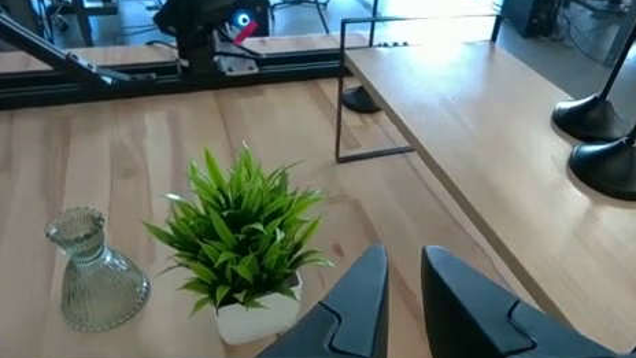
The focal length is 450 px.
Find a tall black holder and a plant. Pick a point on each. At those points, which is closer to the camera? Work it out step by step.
Tall black holder: pixel (609, 163), depth ≈ 33.9 cm
Plant: pixel (237, 235), depth ≈ 29.3 cm
Depths: 29.3 < 33.9
Closer to the camera: plant
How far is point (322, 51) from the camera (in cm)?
78.7
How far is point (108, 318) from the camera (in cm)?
37.1
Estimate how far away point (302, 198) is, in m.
0.331
